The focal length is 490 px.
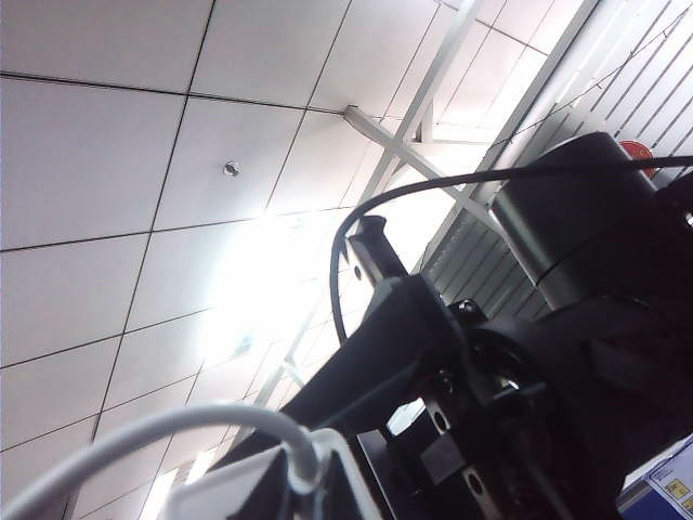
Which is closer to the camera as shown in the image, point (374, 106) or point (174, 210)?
point (174, 210)

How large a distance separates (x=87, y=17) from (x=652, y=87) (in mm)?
1603

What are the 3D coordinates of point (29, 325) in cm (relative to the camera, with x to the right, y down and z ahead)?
(-114.7, 22.6, 173.7)

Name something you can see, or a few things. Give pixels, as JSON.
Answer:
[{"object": "thin white Type-C charging cable", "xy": [164, 425]}]

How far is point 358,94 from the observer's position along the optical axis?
83.69 inches

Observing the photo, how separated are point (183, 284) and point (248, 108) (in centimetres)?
85.1

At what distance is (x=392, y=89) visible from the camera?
2262 millimetres

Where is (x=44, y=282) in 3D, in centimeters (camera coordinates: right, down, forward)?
(-104.6, 7.0, 166.3)

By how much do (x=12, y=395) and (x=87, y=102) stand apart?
1237 millimetres

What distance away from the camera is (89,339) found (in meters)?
1.989

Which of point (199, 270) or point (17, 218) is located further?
point (199, 270)

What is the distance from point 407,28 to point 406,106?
0.433 meters

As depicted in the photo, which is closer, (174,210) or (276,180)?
(174,210)

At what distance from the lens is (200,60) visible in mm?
1514

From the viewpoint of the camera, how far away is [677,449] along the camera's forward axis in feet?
1.846

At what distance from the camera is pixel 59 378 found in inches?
79.27

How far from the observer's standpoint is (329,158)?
2.286m

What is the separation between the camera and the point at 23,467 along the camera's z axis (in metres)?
2.217
